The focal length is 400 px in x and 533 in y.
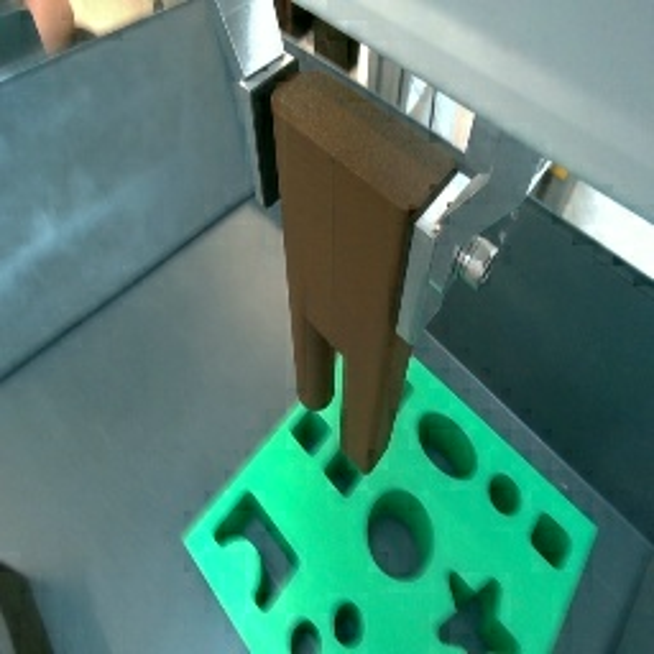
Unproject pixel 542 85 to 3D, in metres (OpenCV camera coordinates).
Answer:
(0.037, -0.030, 0.065)

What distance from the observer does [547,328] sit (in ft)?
1.17

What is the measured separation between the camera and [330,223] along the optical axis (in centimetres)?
13.1

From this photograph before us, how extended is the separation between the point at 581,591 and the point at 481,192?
1.170 feet

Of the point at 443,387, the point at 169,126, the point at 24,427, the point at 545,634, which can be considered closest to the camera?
the point at 545,634

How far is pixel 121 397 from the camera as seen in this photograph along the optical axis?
418mm

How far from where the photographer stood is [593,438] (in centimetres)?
36.0

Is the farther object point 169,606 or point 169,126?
point 169,126

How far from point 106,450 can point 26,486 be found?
7.2 cm

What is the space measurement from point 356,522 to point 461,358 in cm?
20.0

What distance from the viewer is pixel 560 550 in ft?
1.03

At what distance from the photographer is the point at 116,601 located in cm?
32.9

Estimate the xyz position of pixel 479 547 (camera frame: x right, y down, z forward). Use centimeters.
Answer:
(12.2, 12.7, 30.3)

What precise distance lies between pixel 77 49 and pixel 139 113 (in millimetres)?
76

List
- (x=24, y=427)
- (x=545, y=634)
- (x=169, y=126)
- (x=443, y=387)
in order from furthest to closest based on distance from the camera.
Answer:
(x=169, y=126), (x=24, y=427), (x=443, y=387), (x=545, y=634)

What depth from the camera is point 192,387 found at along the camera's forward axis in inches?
16.72

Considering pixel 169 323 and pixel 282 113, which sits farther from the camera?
pixel 169 323

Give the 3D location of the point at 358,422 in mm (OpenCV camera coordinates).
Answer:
(19, 34, 188)

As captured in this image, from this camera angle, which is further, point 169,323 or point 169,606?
point 169,323

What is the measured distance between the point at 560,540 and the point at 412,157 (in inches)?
12.15

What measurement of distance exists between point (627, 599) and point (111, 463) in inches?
18.46

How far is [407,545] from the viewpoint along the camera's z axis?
347 millimetres

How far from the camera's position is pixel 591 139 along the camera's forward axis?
0.06 meters
